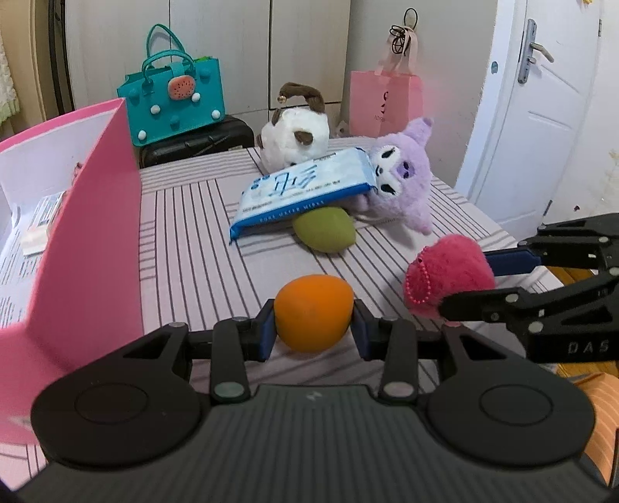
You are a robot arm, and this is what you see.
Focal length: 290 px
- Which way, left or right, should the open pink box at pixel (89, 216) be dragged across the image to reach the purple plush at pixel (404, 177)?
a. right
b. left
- a
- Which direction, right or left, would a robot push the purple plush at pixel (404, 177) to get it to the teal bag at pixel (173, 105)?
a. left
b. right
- a
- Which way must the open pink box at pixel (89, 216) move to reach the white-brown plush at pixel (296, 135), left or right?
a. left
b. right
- b
